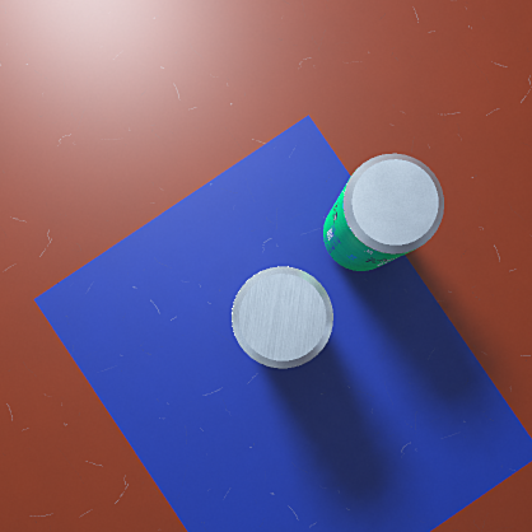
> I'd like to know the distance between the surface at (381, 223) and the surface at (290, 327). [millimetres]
72
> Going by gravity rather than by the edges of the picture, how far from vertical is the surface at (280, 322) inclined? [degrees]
90
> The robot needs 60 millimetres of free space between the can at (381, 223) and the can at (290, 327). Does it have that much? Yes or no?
no
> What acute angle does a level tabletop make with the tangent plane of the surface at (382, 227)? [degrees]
0
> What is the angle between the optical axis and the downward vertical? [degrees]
5
